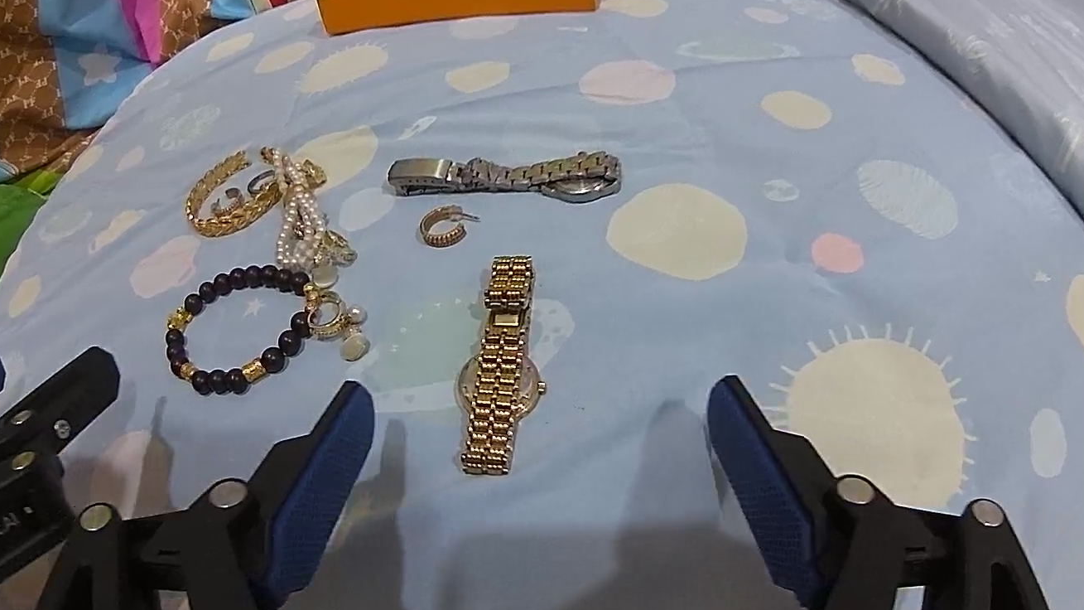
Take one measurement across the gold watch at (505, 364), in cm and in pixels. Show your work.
Physical size ≈ 2.0 cm
Edges: (462, 368), (532, 363)
Size in pixels = √((532 − 462)² + (368 − 363)²) = 70 px
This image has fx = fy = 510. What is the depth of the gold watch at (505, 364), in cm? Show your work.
Distance from the camera = focal length × physical size ÷ size in pixels = 510 × 2.0 ÷ 70 = 14.6 cm
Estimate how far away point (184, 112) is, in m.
0.31
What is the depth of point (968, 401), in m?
0.11
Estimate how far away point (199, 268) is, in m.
0.19
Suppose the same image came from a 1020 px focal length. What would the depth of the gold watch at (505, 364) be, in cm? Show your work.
Distance from the camera = focal length × physical size ÷ size in pixels = 1020 × 2.0 ÷ 70 = 29.1 cm
